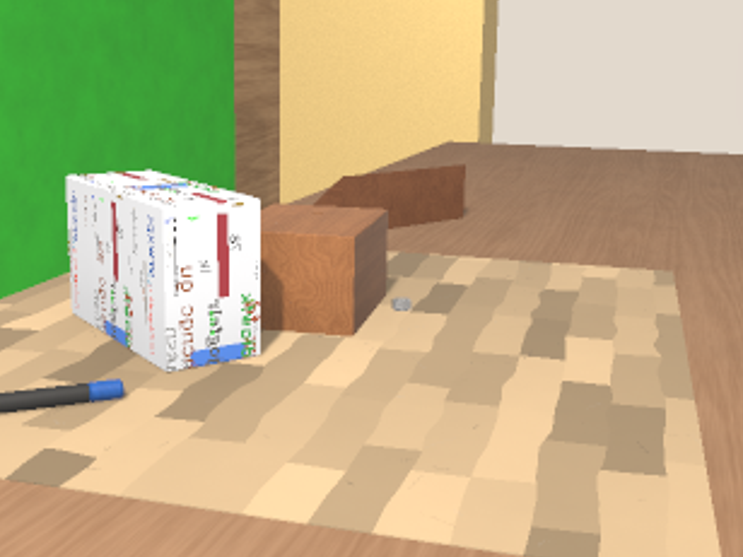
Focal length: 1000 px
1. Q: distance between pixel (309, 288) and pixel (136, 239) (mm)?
Approximately 92 millimeters.
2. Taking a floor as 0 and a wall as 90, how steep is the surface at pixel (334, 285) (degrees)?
Approximately 90°.
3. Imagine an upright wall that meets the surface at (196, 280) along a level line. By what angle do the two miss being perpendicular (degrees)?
Approximately 90°.
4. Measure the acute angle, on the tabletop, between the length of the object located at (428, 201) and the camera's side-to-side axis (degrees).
Approximately 43°.
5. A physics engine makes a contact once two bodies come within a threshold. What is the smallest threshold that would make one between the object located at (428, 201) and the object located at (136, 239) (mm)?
Approximately 230 millimeters.
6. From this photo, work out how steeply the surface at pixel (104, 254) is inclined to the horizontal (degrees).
Approximately 90°.
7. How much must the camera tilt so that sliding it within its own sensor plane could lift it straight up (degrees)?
Approximately 13°.
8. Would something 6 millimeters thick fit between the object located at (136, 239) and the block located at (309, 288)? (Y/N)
Y.
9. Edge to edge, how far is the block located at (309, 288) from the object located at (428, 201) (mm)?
Approximately 172 millimeters.
